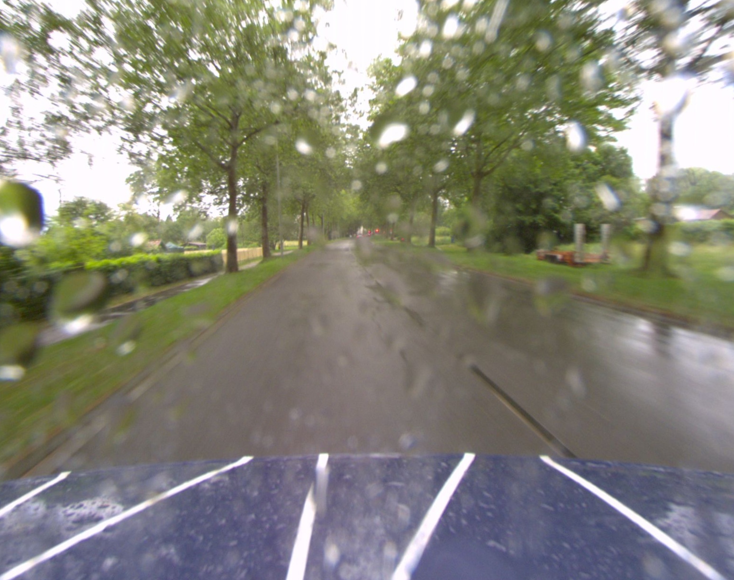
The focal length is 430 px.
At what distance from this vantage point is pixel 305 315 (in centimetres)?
920

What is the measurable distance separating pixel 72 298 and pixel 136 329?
12.7 m

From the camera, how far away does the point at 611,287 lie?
34.5ft

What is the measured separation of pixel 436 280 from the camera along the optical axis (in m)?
14.8

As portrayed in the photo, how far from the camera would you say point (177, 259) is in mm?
28384

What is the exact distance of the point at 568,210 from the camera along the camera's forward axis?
35803 millimetres

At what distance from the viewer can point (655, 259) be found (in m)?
12.6

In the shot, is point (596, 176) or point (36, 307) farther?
point (596, 176)

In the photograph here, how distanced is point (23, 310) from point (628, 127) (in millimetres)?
29808

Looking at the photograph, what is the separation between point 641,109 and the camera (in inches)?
638

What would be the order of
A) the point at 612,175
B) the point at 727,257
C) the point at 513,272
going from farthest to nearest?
1. the point at 612,175
2. the point at 727,257
3. the point at 513,272

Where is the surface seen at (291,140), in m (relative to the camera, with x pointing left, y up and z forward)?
(4.54, 8.62, 23.77)

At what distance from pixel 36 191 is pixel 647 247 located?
20.5m

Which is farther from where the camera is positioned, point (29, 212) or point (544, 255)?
point (544, 255)

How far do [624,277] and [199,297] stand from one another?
1146cm

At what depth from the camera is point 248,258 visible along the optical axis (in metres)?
50.3

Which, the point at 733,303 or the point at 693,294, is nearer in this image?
the point at 733,303

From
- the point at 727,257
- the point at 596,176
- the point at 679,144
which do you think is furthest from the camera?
the point at 596,176

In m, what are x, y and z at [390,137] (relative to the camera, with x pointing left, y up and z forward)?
(-1.36, 10.31, 28.48)

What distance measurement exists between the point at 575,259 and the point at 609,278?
14205mm

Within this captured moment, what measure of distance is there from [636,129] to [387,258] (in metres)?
15.1

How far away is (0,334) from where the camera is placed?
12696 millimetres

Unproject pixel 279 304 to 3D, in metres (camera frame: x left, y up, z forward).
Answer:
(2.23, -0.35, 10.47)
